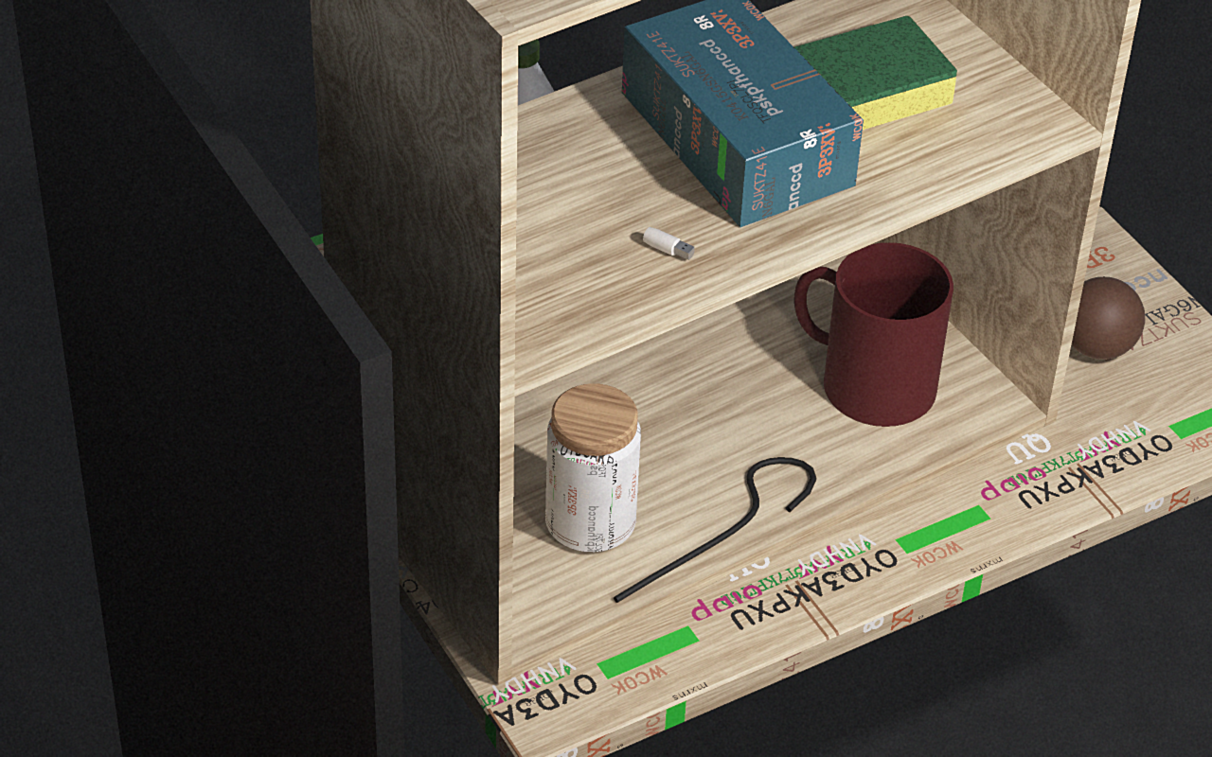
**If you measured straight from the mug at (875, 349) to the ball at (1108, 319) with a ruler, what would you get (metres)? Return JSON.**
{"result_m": 0.21}

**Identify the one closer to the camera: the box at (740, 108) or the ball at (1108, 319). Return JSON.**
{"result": "box"}

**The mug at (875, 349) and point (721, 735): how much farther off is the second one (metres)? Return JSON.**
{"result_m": 0.74}

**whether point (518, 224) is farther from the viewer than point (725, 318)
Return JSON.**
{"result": false}

